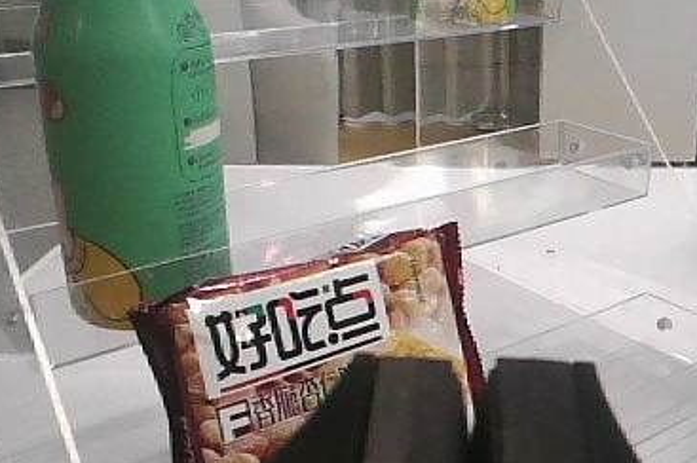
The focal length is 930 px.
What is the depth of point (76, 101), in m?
0.344
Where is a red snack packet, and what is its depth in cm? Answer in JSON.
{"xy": [251, 350], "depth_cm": 34.9}
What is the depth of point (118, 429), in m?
0.490
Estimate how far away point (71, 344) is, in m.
0.361
